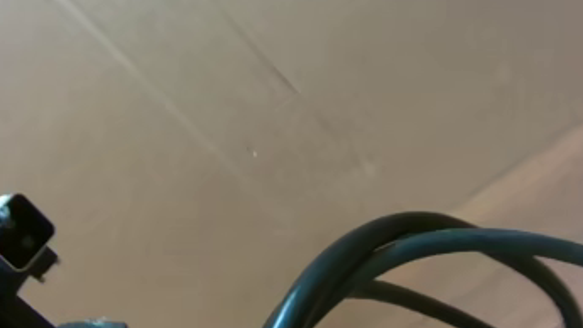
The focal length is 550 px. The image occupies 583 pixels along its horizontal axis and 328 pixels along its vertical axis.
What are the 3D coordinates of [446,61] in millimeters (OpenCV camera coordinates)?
(175, -115, 631)

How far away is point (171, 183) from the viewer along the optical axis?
29.80 inches

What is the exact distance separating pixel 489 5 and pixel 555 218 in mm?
234

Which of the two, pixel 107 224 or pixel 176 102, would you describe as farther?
pixel 107 224

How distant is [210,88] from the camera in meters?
0.686

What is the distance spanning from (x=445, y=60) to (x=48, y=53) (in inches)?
19.40

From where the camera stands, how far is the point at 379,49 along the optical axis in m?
0.636

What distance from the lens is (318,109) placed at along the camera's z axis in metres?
0.679

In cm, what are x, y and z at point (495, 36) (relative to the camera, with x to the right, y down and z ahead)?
(22.3, -13.9, 61.1)

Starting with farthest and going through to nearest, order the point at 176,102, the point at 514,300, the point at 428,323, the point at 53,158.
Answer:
the point at 53,158 > the point at 176,102 > the point at 428,323 > the point at 514,300

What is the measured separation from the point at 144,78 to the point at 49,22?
135 mm

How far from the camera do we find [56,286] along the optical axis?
0.880m

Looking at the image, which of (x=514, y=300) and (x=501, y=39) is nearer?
(x=514, y=300)

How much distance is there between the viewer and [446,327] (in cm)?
55.2

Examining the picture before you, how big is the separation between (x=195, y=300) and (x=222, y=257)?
0.099 metres

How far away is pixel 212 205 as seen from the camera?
76.5cm

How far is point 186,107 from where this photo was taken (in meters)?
0.703

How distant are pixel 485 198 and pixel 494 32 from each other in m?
0.195

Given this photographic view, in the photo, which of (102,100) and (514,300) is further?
(102,100)

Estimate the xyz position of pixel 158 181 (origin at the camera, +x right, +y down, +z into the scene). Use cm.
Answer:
(-18.7, 2.5, 75.9)

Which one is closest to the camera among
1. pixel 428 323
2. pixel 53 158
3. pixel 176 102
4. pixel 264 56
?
pixel 428 323

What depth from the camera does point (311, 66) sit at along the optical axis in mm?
656

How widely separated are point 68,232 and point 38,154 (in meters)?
0.132
